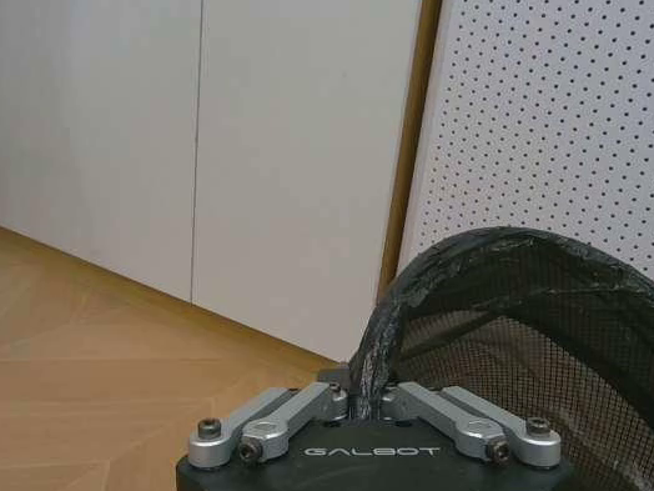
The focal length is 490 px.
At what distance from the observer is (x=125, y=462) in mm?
660

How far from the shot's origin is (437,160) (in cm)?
71.0

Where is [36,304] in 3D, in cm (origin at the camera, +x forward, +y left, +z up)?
(108.2, 64.2, -13.0)

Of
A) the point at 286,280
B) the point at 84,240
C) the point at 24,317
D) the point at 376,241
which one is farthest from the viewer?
the point at 84,240

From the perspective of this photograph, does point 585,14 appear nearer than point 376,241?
Yes

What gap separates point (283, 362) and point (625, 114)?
0.694 metres

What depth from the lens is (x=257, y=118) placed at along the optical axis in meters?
0.831

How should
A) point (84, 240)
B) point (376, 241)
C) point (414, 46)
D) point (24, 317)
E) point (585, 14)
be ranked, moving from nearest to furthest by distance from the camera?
point (585, 14)
point (414, 46)
point (376, 241)
point (24, 317)
point (84, 240)

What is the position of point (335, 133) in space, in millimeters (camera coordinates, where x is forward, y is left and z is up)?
(765, -12, 172)

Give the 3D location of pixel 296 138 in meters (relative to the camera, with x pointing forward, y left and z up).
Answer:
(0.801, 0.050, 0.172)

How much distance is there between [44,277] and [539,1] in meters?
1.203

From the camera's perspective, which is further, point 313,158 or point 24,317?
point 24,317

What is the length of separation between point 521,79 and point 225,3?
1.615ft

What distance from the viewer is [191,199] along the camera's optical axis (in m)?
0.941

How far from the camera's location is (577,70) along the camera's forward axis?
1.969 feet

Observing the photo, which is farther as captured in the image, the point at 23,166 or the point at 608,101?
the point at 23,166

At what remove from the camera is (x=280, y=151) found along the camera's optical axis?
821 millimetres

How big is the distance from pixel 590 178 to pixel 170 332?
824mm

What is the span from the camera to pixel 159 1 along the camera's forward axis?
890mm

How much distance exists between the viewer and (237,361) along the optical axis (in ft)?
3.112

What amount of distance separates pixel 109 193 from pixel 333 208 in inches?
21.50

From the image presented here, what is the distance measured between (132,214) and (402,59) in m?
0.642

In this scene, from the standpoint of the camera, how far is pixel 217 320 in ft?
3.511
